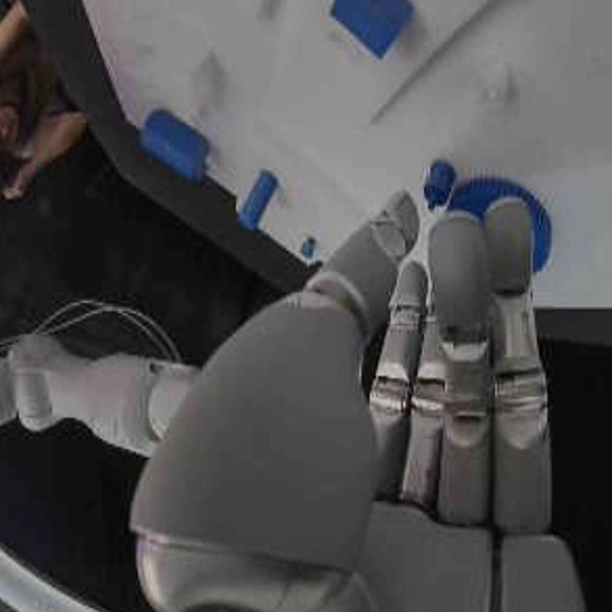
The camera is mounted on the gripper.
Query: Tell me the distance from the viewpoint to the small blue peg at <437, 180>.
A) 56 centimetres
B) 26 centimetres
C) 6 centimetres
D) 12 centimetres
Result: D) 12 centimetres
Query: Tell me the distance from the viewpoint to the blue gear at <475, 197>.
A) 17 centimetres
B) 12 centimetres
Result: B) 12 centimetres
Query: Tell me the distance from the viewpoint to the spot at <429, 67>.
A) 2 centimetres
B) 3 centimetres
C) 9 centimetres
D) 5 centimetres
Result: C) 9 centimetres
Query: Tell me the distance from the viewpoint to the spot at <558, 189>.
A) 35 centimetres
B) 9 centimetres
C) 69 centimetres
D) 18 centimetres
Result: B) 9 centimetres
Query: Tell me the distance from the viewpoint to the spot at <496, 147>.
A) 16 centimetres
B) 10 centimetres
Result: B) 10 centimetres
